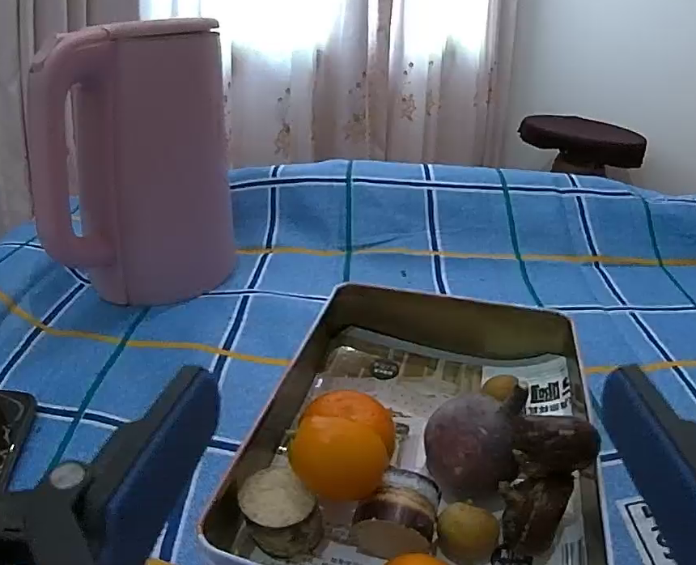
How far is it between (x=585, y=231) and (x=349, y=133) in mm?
1114

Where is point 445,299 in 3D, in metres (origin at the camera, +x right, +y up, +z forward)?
(0.060, -0.011, 0.301)

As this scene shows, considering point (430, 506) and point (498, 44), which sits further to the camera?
point (498, 44)

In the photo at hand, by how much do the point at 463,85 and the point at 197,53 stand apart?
196.6cm

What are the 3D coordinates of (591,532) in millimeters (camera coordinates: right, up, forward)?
(98, -109, 171)

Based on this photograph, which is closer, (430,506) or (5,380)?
(430,506)

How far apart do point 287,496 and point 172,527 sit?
0.064 m

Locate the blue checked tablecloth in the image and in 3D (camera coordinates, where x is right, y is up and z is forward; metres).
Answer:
(504, 239), at (0.147, 0.040, 0.448)

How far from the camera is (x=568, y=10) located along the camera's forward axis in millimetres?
2119

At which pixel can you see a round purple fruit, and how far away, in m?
(468, 449), 0.203 m

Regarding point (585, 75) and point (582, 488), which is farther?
point (585, 75)

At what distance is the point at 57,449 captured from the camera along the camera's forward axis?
23.2cm

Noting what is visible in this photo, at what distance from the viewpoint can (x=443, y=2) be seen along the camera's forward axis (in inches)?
69.47

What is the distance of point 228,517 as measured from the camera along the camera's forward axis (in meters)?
0.187

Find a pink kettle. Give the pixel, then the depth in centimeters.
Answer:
(136, 162), 32.6 centimeters

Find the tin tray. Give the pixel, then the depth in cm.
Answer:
(456, 307), 30.2 cm

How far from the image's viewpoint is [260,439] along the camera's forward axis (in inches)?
8.31

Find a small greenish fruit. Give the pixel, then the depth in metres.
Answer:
(468, 532), 0.185 metres

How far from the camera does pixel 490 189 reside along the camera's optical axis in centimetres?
47.0

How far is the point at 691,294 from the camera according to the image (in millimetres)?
381

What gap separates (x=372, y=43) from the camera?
1433 millimetres

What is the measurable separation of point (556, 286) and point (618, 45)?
237.0 centimetres
